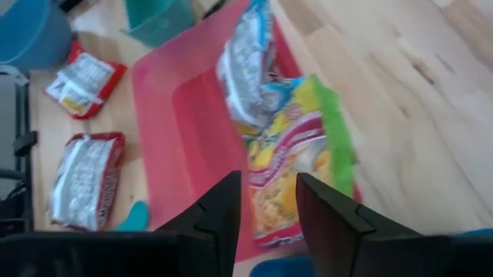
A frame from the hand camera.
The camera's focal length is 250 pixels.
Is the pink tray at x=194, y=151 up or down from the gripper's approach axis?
down
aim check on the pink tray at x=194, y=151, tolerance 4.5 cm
No
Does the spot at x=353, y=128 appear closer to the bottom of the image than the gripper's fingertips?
No
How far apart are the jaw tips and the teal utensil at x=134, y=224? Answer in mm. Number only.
278
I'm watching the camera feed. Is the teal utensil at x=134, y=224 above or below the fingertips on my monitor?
Below
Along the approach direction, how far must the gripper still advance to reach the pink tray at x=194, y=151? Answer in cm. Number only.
20.4
